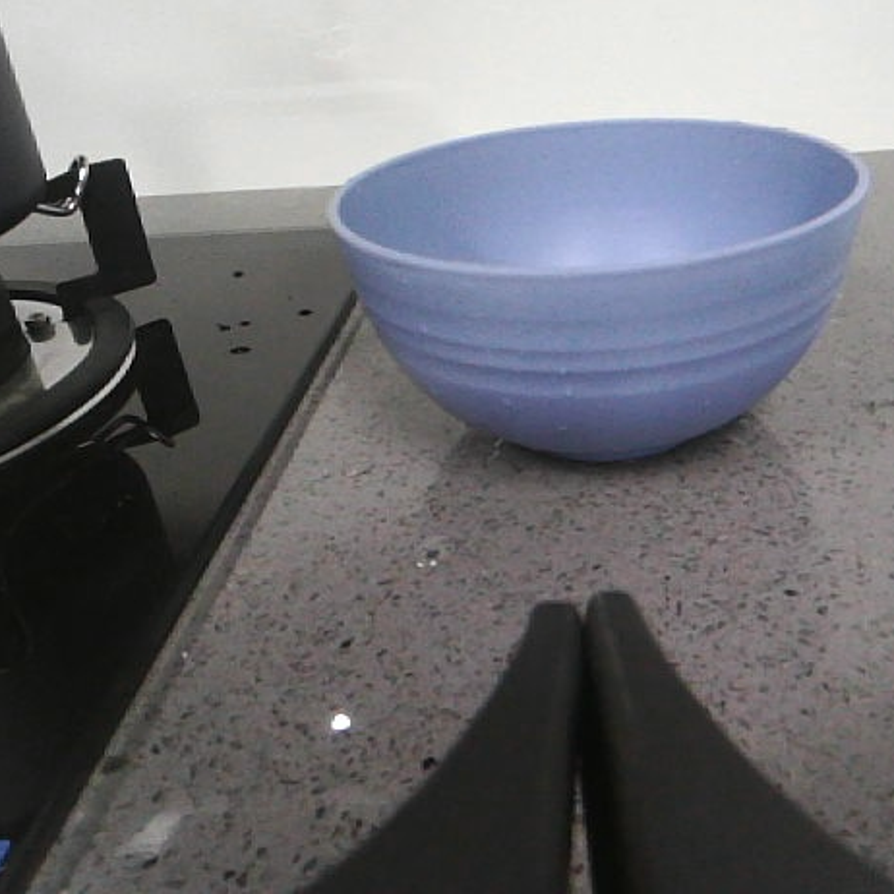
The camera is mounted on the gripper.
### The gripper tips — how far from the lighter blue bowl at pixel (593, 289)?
Right now, the lighter blue bowl at pixel (593, 289) is 107 millimeters from the gripper tips.

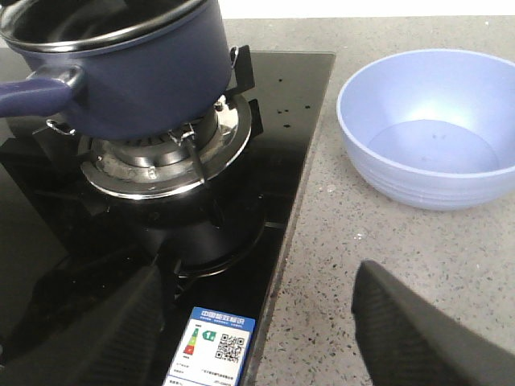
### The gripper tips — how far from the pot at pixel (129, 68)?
Right now, the pot at pixel (129, 68) is 213 millimeters from the gripper tips.

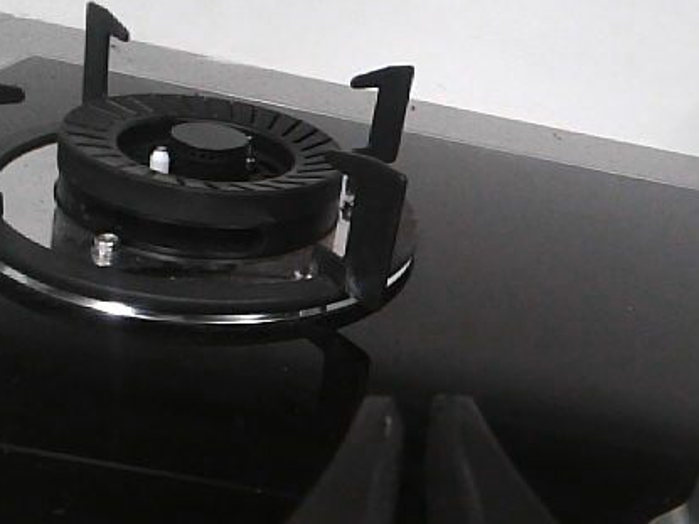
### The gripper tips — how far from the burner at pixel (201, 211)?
Right now, the burner at pixel (201, 211) is 184 millimeters from the gripper tips.

